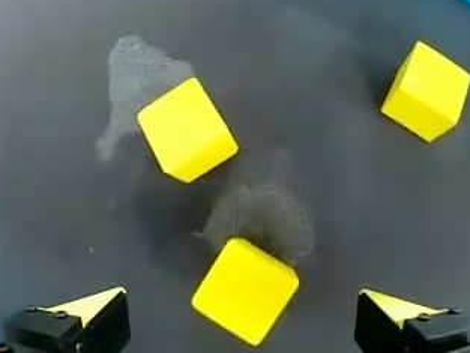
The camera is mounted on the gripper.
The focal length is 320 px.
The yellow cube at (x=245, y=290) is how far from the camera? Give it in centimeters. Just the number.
10.8
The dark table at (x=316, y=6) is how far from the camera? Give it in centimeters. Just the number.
16.0
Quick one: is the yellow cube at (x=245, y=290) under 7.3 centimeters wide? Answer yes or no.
yes
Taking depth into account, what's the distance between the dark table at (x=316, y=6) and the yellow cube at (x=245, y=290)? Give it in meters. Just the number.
0.154
